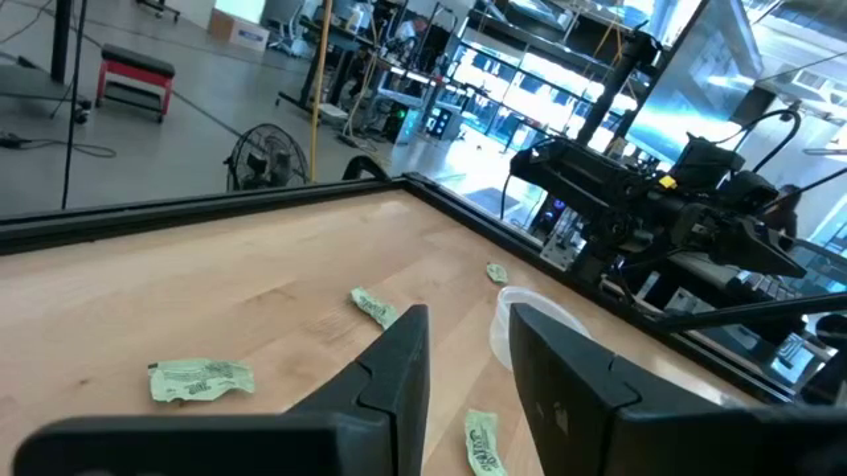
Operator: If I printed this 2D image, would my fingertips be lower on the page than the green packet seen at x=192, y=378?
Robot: no
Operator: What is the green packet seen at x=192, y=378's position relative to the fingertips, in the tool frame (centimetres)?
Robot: 15.4 to the left, then 11.1 down, then 11.9 forward
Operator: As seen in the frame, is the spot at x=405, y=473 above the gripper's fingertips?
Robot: no
